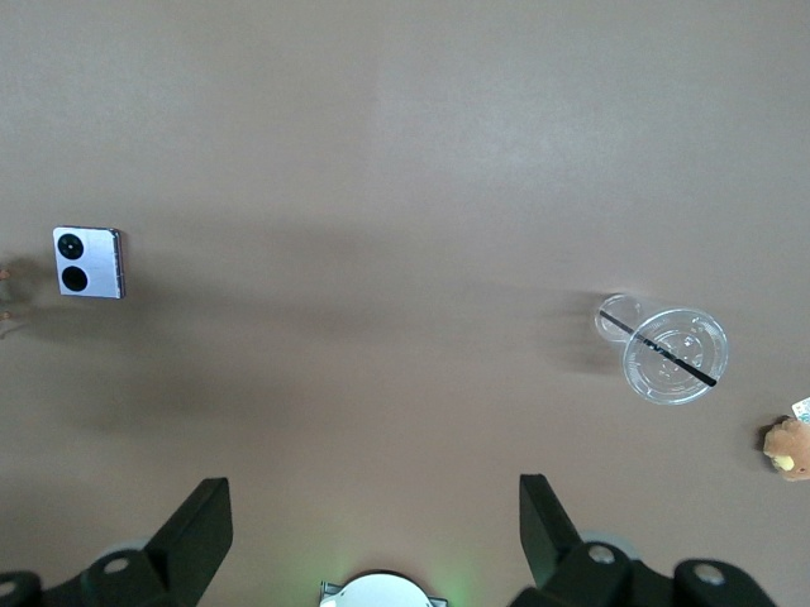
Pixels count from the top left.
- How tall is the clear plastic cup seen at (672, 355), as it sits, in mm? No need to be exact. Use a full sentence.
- The clear plastic cup seen at (672, 355) stands 148 mm high.
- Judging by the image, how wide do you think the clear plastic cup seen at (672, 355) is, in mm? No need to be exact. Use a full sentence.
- To grasp the clear plastic cup seen at (672, 355), the gripper must open about 93 mm.
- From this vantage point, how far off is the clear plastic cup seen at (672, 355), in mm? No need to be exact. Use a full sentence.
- The camera sees the clear plastic cup seen at (672, 355) at a depth of 487 mm.
